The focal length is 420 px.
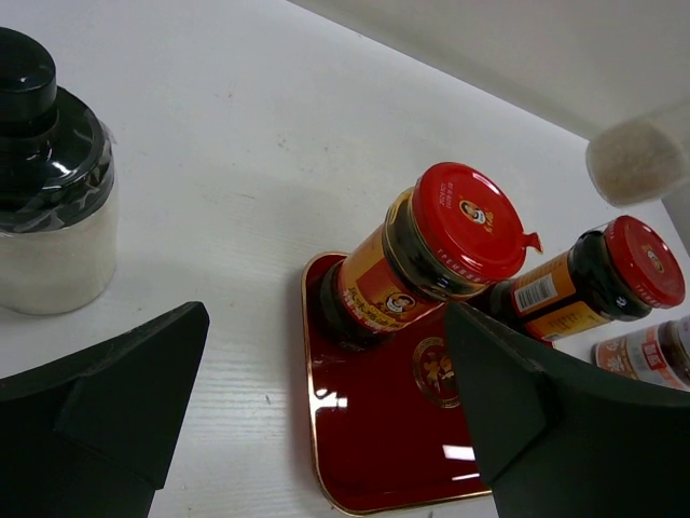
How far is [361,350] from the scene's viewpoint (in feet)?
0.940

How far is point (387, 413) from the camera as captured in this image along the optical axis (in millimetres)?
286

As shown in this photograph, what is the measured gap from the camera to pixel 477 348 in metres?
0.114

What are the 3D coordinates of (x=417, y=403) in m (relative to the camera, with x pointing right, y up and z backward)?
(0.058, -0.099, -0.301)

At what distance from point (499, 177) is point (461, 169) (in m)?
0.314

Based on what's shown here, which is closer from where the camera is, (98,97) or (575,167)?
(98,97)

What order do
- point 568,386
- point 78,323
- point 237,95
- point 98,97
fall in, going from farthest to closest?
1. point 237,95
2. point 98,97
3. point 78,323
4. point 568,386

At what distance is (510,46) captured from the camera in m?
0.553

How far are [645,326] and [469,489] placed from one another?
359 mm

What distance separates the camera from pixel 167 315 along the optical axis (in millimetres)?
127

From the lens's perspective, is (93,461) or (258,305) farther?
(258,305)

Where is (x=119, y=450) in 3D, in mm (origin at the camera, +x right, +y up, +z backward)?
(-48, -41, -93)

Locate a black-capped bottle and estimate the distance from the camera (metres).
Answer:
[49,183], 0.143 metres

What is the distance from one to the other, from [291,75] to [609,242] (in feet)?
1.009

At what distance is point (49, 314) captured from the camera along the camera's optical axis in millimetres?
223

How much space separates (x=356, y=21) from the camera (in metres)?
0.519

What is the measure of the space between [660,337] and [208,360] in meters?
0.383

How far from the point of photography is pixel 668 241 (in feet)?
2.112
